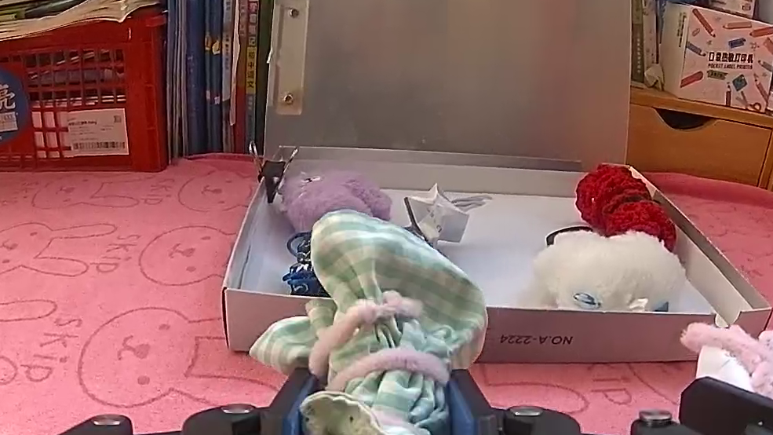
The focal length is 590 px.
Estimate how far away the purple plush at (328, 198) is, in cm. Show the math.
Actual span: about 6.8 cm
Opposite edges: (281, 205), (382, 191)
Span in the image = sqrt((382 - 281)^2 + (205 - 191)^2) = 102 px
Distance = focal length * actual span / span in the image = 590 * 6.8 / 102 = 39.3 cm
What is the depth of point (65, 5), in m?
0.388
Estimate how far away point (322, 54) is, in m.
0.468
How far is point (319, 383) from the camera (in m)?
0.144
